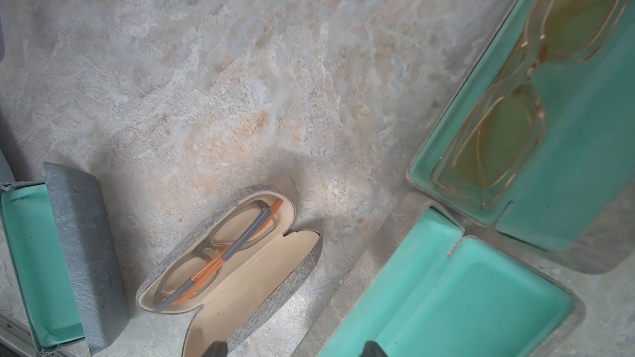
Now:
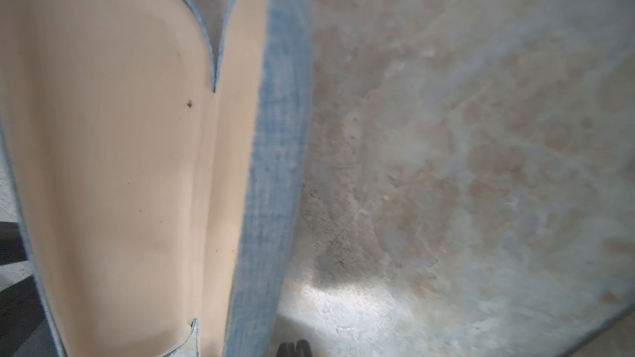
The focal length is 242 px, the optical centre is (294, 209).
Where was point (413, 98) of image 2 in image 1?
[356, 13]
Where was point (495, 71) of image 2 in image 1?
[387, 0]
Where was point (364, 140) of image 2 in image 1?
[334, 34]
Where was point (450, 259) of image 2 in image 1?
[373, 92]
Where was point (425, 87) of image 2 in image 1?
[360, 8]
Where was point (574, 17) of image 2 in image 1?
out of view
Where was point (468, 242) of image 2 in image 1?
[381, 81]
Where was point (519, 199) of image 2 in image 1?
[400, 56]
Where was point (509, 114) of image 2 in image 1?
[393, 18]
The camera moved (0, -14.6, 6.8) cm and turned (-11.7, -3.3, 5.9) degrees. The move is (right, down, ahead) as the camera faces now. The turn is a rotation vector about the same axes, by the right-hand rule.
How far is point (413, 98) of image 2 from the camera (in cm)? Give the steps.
Match in image 1: (356, 13)
Lens distortion: small, but non-square pixels can throw off triangulation
Estimated depth ≈ 8.3 cm
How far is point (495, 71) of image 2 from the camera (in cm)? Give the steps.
Match in image 1: (387, 0)
Lens distortion: small, but non-square pixels can throw off triangulation
Estimated depth ≈ 7.4 cm
